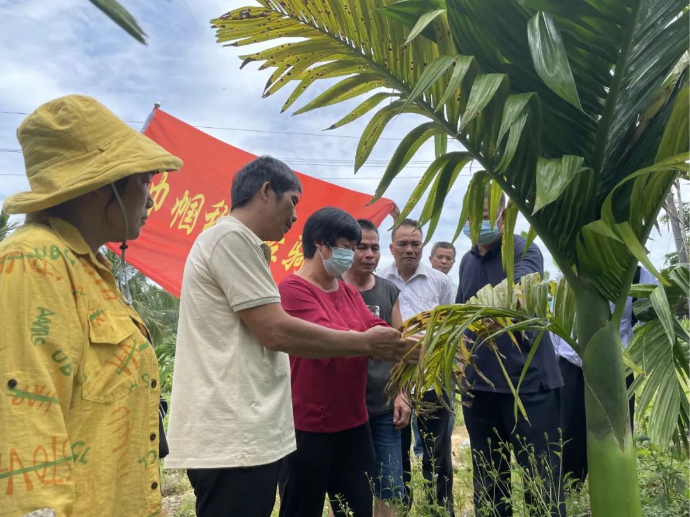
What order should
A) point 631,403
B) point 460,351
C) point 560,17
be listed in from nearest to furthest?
point 560,17, point 460,351, point 631,403

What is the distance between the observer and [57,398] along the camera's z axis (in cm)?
111

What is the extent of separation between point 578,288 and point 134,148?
1.41m

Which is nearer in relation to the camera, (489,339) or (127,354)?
(127,354)

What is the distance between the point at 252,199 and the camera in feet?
7.25

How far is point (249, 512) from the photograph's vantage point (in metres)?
1.91

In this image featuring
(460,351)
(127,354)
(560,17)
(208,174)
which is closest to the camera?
(127,354)

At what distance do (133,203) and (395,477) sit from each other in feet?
7.37

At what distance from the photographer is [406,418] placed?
10.3ft

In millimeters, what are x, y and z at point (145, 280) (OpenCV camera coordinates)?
(-6242, 681, 17484)

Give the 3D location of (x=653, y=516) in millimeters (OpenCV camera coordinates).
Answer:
(1523, 1272, 2754)

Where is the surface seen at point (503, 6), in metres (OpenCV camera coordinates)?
(0.46, -0.73, 1.61)

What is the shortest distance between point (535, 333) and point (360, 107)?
1611 mm

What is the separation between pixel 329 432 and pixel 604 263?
138cm

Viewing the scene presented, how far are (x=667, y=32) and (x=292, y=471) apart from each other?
2172mm

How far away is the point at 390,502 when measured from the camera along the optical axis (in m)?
2.69

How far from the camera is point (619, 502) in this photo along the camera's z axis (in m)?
1.67

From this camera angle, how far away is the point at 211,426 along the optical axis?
1.90 meters

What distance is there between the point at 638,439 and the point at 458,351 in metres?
1.81

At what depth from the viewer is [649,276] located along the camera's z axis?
128 inches

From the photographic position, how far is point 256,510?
1.93 m

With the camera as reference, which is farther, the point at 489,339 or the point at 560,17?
the point at 489,339

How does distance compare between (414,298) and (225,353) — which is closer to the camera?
(225,353)
